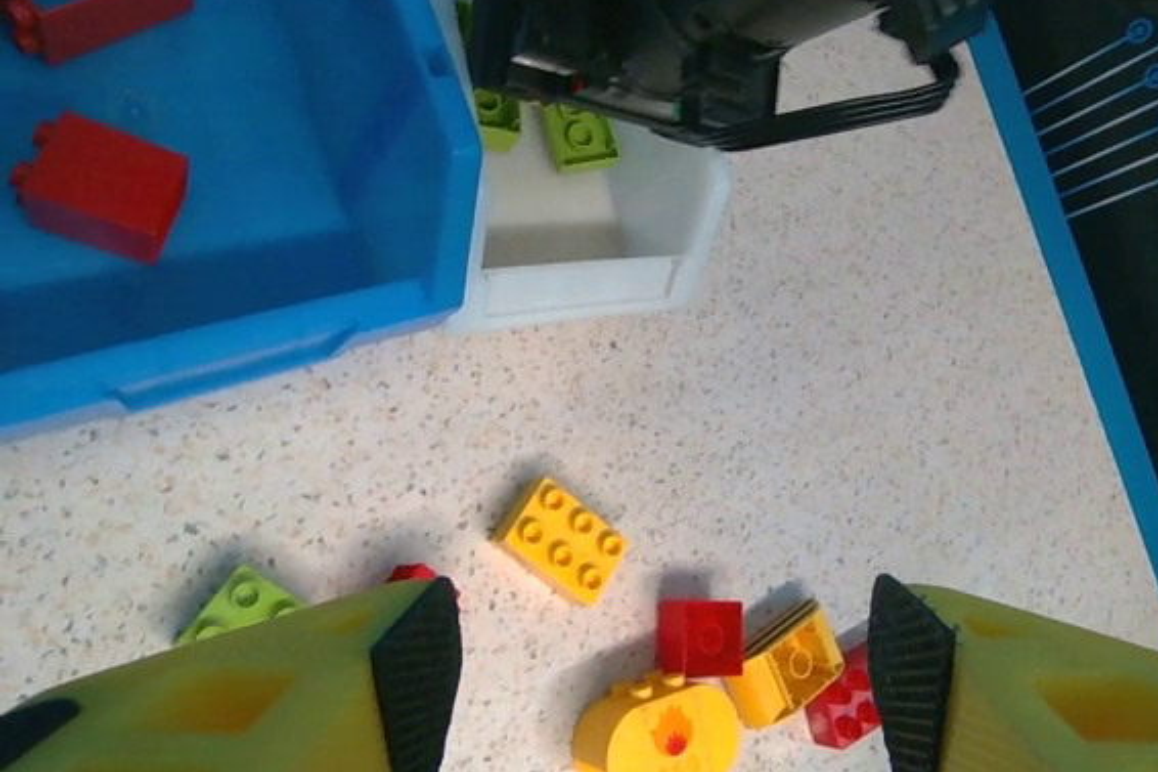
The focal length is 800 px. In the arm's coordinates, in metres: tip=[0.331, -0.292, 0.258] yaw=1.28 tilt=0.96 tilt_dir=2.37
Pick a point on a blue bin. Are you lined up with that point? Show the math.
Blue bin: pixel (246, 342)
Where the gripper would land if lowered straight down: (300, 615)
Gap right in the picture ~ -0.038 m
Gap up in the picture ~ 0.081 m
Picture right, in the arm's axes = (cos(yaw), sin(yaw)) = (cos(1.28), sin(1.28)) = (0.287, 0.958)
Picture up, in the arm's axes = (-sin(yaw), cos(yaw)) = (-0.958, 0.287)
Move = gap right * picture right + gap up * picture up = -0.038 * (0.287, 0.958) + 0.081 * (-0.958, 0.287) = (-0.089, -0.013) m
Target = tip + move = (0.331, -0.292) + (-0.089, -0.013) = (0.242, -0.305) m
Length of the move = sqrt((-0.089)**2 + (-0.013)**2) = 0.090 m
Lined up (within 0.02 m)? 0.090 >= 0.02, so no
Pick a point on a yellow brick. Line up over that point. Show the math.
Yellow brick: pixel (561, 541)
Where the gripper would land if lowered straight down: (300, 615)
Gap right in the picture ~ 0.091 m
Gap up in the picture ~ 0.029 m
Picture right, in the arm's axes = (cos(yaw), sin(yaw)) = (cos(1.28), sin(1.28)) = (0.287, 0.958)
Picture up, in the arm's axes = (-sin(yaw), cos(yaw)) = (-0.958, 0.287)
Move = gap right * picture right + gap up * picture up = 0.091 * (0.287, 0.958) + 0.029 * (-0.958, 0.287) = (-0.002, 0.096) m
Target = tip + move = (0.331, -0.292) + (-0.002, 0.096) = (0.329, -0.196) m
Length of the move = sqrt((-0.002)**2 + 0.096**2) = 0.096 m
Already lined up (within 0.02 m)? 0.096 >= 0.02, so no
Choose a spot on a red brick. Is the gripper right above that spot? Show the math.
Red brick: pixel (99, 183)
Where the gripper would land if lowered straight down: (300, 615)
Gap right in the picture ~ -0.088 m
Gap up in the picture ~ 0.132 m
Picture right, in the arm's axes = (cos(yaw), sin(yaw)) = (cos(1.28), sin(1.28)) = (0.287, 0.958)
Picture up, in the arm's axes = (-sin(yaw), cos(yaw)) = (-0.958, 0.287)
Move = gap right * picture right + gap up * picture up = -0.088 * (0.287, 0.958) + 0.132 * (-0.958, 0.287) = (-0.152, -0.046) m
Target = tip + move = (0.331, -0.292) + (-0.152, -0.046) = (0.179, -0.338) m
Length of the move = sqrt((-0.152)**2 + (-0.046)**2) = 0.159 m
Lined up (within 0.02 m)? 0.159 >= 0.02, so no
